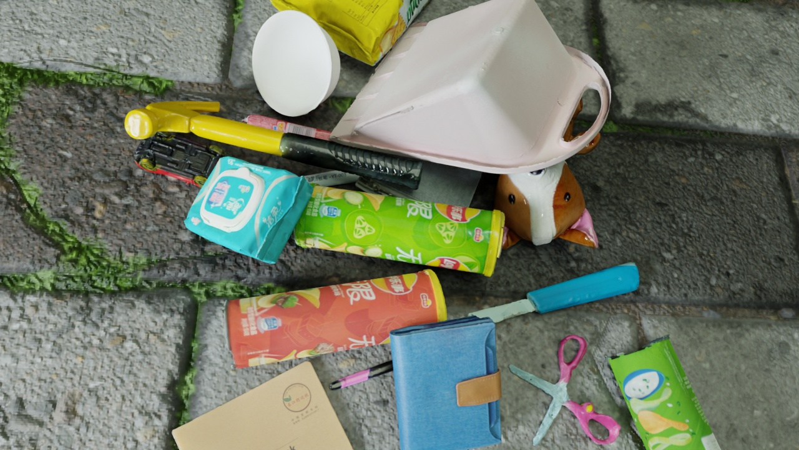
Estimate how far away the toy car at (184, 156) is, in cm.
64.4
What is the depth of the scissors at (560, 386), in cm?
62.0
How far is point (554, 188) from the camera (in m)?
0.595
